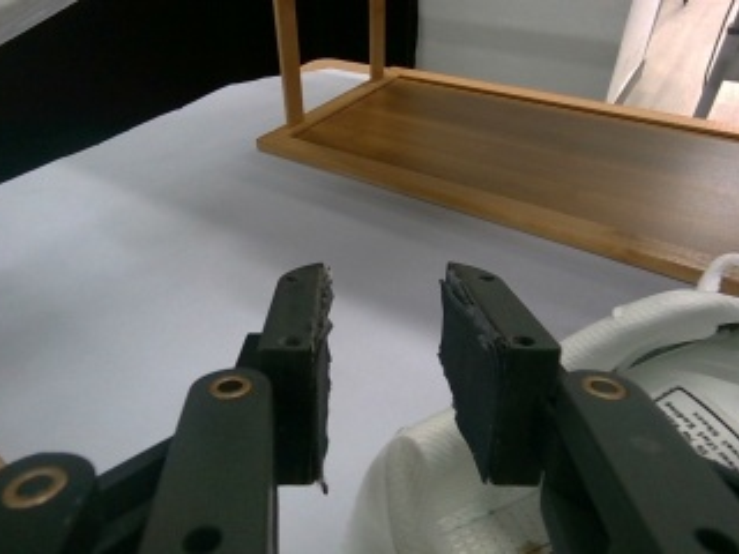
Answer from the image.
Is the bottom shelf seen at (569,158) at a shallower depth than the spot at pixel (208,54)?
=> yep
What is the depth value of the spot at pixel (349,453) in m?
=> The camera is 0.219 m from the spot at pixel (349,453).
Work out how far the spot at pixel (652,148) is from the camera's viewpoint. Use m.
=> About 0.415 m from the camera.
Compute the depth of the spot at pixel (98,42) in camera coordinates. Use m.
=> Maybe 1.081 m.
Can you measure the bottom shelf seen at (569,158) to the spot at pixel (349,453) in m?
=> I get 0.304 m.
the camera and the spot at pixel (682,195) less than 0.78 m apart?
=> yep
